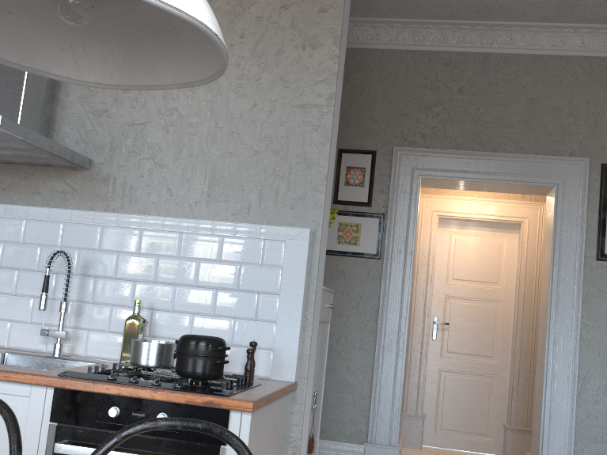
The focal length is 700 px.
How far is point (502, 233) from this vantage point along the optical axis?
22.3ft

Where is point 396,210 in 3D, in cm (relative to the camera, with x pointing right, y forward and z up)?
(67, 500, 12)

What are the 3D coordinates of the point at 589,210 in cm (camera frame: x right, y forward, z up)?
(197, 479, 12)

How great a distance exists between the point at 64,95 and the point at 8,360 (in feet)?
4.14

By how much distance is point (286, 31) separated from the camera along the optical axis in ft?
10.6

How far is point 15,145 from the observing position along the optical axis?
2911 mm

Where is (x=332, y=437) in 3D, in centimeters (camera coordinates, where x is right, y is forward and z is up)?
(20, 488, -147)

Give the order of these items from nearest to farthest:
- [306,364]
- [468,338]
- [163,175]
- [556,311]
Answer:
[306,364], [163,175], [556,311], [468,338]

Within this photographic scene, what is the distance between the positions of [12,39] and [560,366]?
4.43 meters

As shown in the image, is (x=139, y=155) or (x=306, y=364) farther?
(x=139, y=155)

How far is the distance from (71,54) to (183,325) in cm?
219

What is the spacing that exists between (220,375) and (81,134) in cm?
151

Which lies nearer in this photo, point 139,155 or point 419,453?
point 139,155

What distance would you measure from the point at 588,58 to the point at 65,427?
424 cm

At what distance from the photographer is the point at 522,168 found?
16.0ft

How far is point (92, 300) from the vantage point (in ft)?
10.4

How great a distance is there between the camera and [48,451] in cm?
237

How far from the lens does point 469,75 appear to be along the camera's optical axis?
5.06 meters

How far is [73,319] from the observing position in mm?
3179

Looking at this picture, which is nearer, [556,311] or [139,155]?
[139,155]

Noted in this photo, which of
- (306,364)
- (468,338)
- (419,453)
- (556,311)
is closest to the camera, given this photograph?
(306,364)

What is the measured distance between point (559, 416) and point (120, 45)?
4.38 metres

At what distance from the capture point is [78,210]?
325cm
